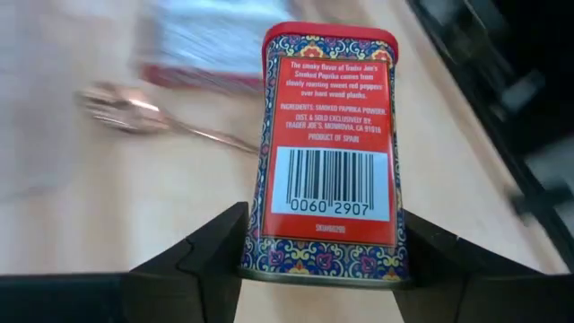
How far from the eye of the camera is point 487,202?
248 mm

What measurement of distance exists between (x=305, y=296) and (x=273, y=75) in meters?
0.171

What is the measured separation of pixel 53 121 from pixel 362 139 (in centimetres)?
27.0

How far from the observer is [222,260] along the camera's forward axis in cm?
7.2

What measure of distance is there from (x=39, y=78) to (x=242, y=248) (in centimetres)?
28.2

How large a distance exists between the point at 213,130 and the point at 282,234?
19.3 cm

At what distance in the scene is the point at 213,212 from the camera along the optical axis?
22.5cm

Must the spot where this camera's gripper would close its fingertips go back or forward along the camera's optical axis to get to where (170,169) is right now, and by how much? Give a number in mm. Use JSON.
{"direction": "forward", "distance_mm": 124}

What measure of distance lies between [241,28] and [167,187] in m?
0.144

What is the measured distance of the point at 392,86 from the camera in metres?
0.089

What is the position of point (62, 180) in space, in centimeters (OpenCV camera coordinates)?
(-17.5, 1.3, 22.3)

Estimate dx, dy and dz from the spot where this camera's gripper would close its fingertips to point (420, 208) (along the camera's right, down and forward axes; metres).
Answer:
(0.099, 0.018, 0.131)

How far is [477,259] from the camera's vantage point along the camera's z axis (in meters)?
0.063

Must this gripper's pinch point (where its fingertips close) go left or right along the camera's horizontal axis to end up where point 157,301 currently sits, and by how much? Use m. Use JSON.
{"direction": "left", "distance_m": 0.030}

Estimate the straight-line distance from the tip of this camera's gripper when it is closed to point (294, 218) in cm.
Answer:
3.7

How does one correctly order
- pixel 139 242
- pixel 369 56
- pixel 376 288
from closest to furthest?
1. pixel 376 288
2. pixel 369 56
3. pixel 139 242

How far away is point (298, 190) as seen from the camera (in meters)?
0.076

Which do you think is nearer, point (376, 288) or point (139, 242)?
point (376, 288)

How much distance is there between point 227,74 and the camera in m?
0.238

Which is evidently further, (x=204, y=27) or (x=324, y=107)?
(x=204, y=27)

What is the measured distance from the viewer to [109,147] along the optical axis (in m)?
0.236

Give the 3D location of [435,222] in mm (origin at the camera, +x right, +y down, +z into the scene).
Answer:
(120, 47, 237)

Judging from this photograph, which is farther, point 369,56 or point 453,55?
point 453,55

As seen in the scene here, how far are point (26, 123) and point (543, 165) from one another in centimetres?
45.6

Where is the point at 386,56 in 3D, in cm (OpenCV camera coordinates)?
(3.1, -3.4, 9.1)

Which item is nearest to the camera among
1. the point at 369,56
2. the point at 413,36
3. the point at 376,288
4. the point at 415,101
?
the point at 376,288

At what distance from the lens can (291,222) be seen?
7.4cm
